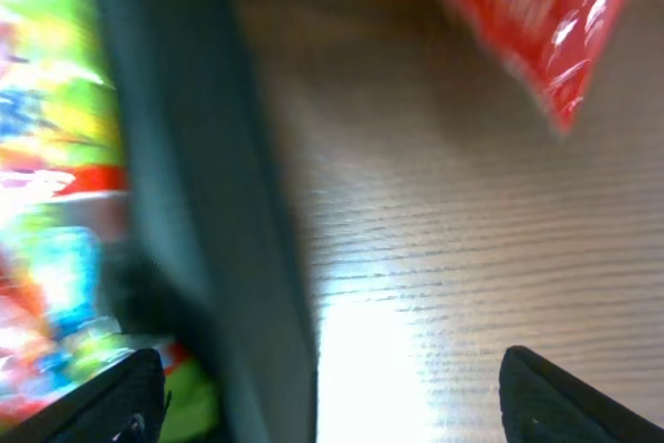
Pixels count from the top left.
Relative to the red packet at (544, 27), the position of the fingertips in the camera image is lower.
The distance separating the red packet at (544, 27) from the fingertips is 98 millimeters.
